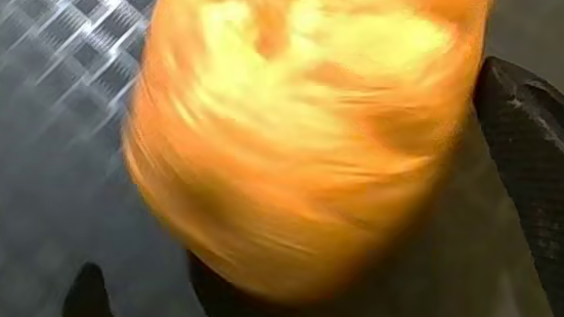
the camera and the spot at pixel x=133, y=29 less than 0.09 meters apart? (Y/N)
N
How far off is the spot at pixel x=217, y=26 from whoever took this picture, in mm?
The depth is 106 millimeters.
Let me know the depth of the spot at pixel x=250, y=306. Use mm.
I'd say 156 millimeters.
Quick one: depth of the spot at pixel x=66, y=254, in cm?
That's 15.7 centimeters.
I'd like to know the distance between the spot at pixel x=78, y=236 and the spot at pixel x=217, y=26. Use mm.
The distance is about 77 millimeters.
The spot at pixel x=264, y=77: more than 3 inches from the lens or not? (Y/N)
Y
